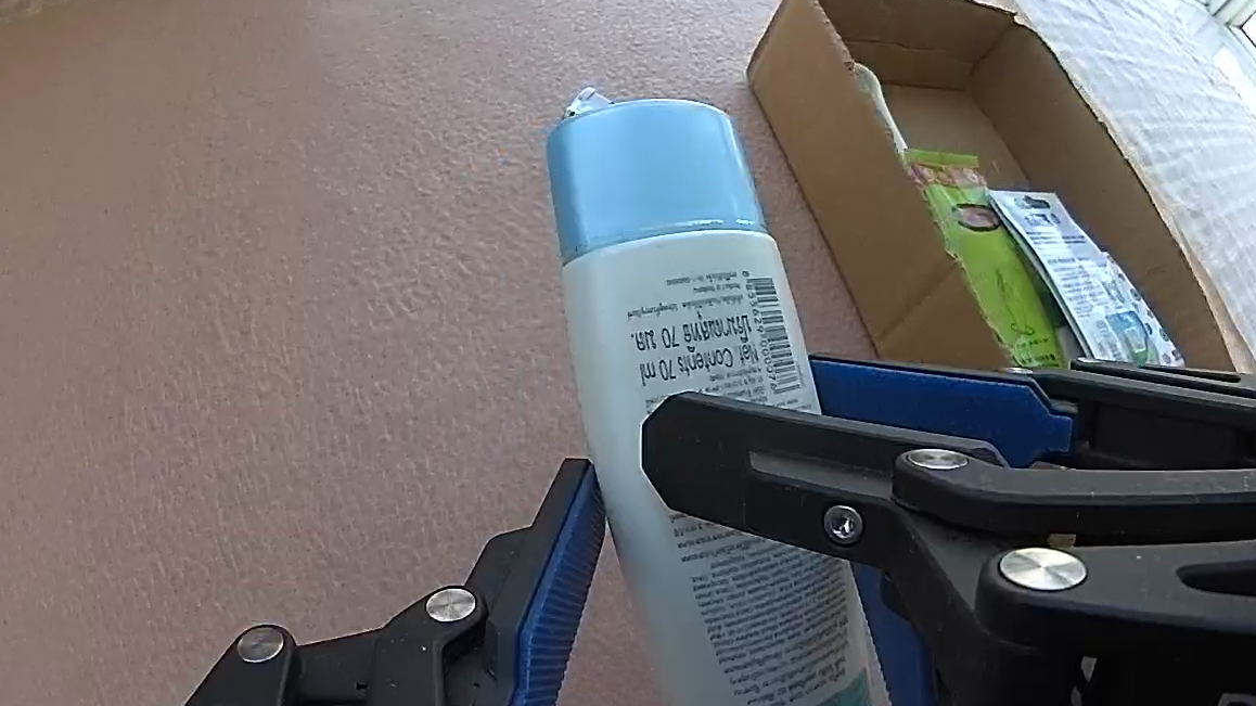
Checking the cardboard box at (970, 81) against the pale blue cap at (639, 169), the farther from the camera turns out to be the cardboard box.
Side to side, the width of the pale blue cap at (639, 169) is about 3.9 cm.
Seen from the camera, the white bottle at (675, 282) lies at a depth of 11.9 cm.
